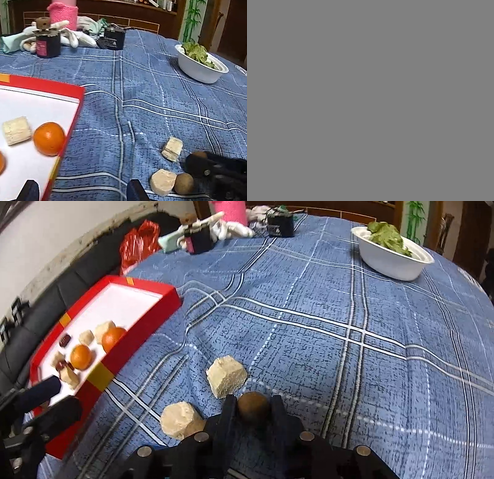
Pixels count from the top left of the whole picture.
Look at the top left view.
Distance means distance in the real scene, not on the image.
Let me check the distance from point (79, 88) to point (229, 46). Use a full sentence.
As the crow flies, point (79, 88) to point (229, 46) is 490.1 centimeters.

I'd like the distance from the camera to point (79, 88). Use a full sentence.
The z-distance from the camera to point (79, 88) is 25.4 centimeters.

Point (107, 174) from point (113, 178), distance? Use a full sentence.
distance from point (107, 174) to point (113, 178) is roughly 0.8 centimeters

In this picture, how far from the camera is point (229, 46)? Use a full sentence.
Point (229, 46) has a depth from the camera of 403.4 centimeters.

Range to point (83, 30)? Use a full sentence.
From where the picture was taken, point (83, 30) is about 56.8 centimeters away.

